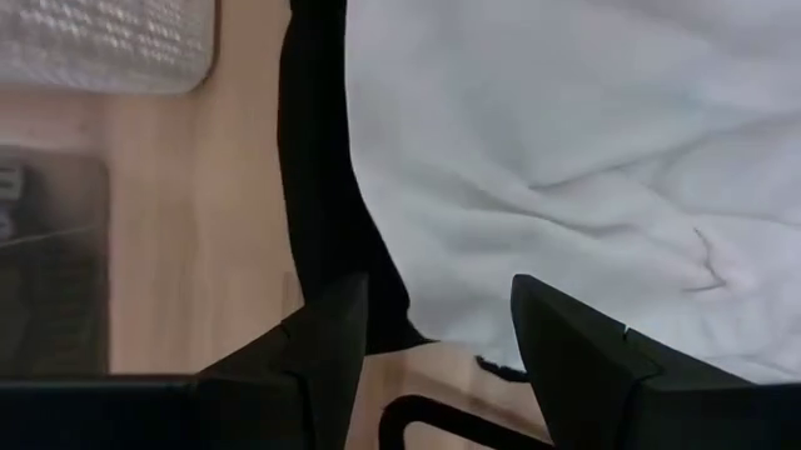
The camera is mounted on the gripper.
As seen by the hand camera, should the hand move up or down to line up on the white cloth at (577, 125)? Reply in plain English.
To line up on the white cloth at (577, 125), the camera view shows the gripper should go up.
what depth is the black fabric garment at (334, 238) at
(Unit: centimeters) Round it. Reply in plain English.
Seen from the camera, the black fabric garment at (334, 238) lies at a depth of 16 cm.
What's the left-right separation from the fingertips to the white cloth at (577, 125) in centimeters? Round it. Reply in plain English.
Seen from the wrist camera, the white cloth at (577, 125) is offset from the fingertips by 5 cm right.
